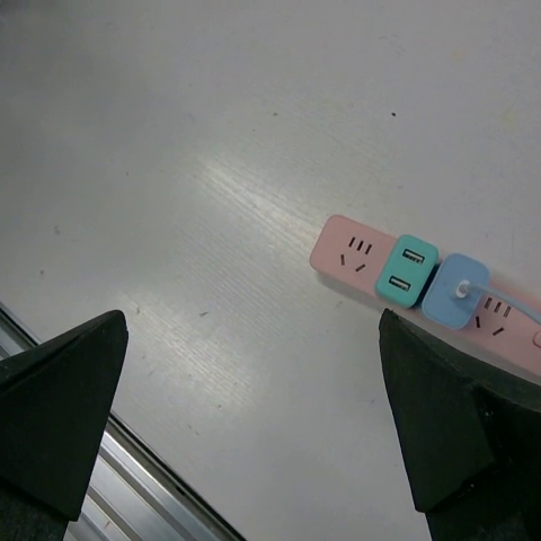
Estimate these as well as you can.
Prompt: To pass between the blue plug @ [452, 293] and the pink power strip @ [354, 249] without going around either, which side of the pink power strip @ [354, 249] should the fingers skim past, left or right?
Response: Right.

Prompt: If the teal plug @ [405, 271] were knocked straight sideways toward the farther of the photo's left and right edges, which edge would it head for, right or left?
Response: Left.

